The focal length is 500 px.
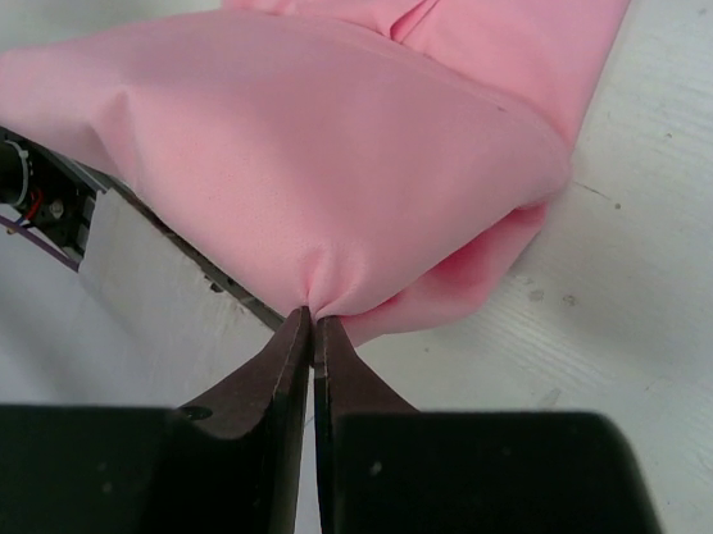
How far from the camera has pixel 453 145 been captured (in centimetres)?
19.9

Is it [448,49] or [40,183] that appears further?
[40,183]

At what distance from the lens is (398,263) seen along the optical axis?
0.518ft

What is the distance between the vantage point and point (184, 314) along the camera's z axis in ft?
1.288

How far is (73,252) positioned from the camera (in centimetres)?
47.7

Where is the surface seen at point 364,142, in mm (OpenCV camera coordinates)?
(3, -47, 189)

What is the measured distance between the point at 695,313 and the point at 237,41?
238 millimetres

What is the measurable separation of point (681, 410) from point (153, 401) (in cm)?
38.3

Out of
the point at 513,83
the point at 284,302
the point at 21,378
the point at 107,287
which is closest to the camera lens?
the point at 284,302

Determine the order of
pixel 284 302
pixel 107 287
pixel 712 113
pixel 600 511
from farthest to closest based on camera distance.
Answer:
pixel 107 287 → pixel 712 113 → pixel 284 302 → pixel 600 511

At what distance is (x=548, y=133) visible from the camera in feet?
0.754

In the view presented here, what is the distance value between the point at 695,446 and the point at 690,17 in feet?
0.597

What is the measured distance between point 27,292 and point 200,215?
1.619 feet

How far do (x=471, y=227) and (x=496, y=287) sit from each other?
8.4 cm

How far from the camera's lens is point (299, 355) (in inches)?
4.31

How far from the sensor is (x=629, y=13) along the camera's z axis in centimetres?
22.1

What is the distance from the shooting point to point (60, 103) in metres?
0.207

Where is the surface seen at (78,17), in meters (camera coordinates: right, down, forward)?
(-0.253, -0.228, 0.442)

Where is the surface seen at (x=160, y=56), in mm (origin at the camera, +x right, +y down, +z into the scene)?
(-85, -92, 214)

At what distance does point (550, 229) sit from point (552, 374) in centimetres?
7.2

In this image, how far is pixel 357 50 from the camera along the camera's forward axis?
0.792ft

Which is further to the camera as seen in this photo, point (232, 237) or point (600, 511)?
point (232, 237)

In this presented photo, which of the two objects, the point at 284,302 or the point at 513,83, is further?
the point at 513,83
